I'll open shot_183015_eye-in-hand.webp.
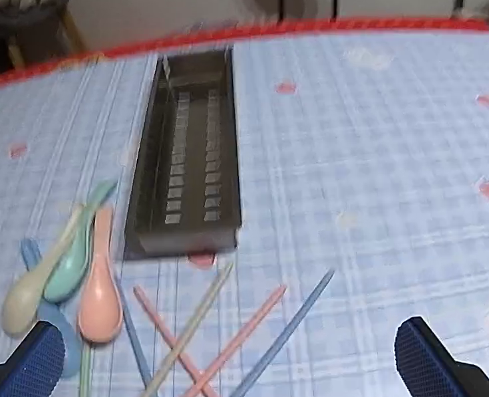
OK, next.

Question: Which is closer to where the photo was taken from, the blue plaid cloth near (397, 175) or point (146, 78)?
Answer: The blue plaid cloth near (397, 175).

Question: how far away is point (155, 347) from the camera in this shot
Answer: Approx. 30.4 cm.

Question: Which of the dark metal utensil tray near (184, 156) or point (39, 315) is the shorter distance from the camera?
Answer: Point (39, 315).

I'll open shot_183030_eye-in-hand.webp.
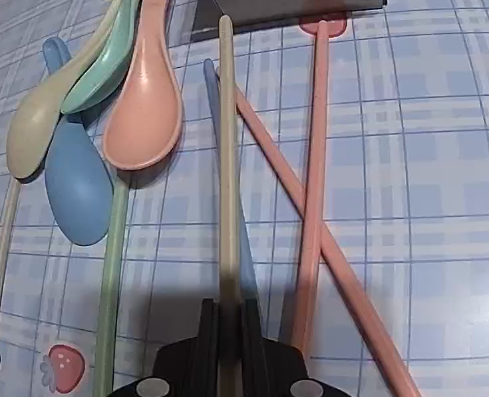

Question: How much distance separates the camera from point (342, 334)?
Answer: Approx. 13.6 cm.

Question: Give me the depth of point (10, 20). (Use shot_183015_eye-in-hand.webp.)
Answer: Approx. 92.7 cm.

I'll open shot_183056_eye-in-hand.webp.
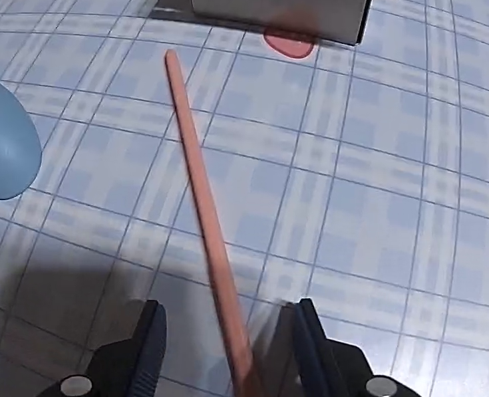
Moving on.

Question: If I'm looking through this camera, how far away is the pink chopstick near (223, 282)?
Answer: Approx. 13.4 cm.

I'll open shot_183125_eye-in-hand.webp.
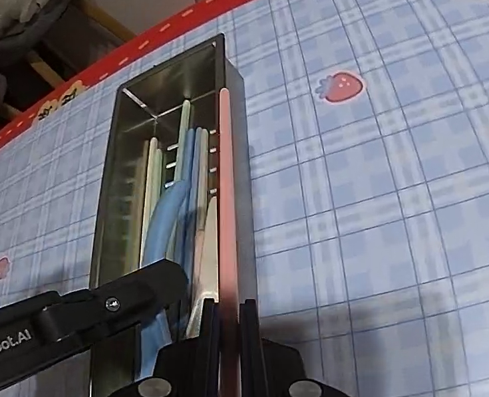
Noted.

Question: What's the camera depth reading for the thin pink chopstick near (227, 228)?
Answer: Approx. 14.5 cm.

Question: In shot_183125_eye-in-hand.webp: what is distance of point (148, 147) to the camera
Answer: Approx. 31.2 cm.

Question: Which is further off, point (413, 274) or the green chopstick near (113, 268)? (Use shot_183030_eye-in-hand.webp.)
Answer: The green chopstick near (113, 268).

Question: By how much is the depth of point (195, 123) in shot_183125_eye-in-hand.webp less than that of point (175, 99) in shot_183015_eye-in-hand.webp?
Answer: 20.9 cm.

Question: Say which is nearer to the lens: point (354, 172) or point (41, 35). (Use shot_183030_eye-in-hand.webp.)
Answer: Point (354, 172).

